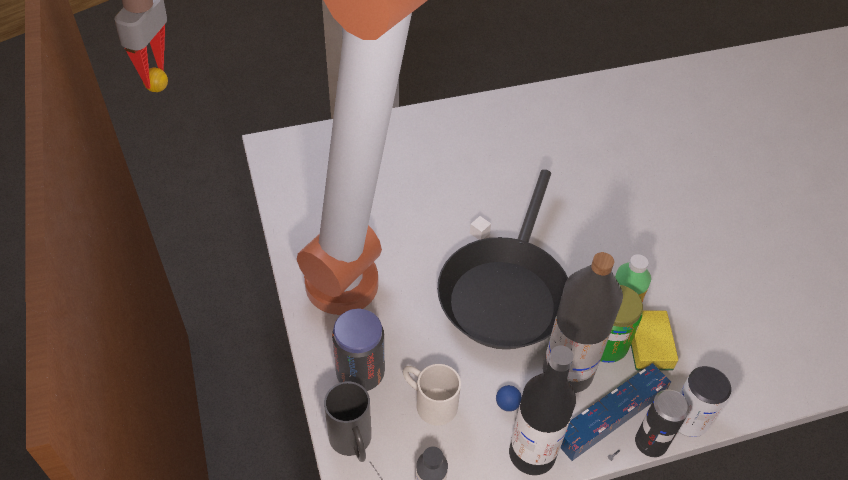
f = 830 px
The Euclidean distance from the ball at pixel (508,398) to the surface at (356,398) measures 0.25 m.
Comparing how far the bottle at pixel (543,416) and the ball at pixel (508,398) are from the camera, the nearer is the bottle.
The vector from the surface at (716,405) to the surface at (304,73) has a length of 2.09 m.
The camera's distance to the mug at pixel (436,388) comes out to 1.40 m.
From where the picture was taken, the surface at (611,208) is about 1.67 m away.
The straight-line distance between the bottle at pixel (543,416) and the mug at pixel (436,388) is 0.28 m.
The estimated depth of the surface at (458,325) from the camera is 1.46 m.
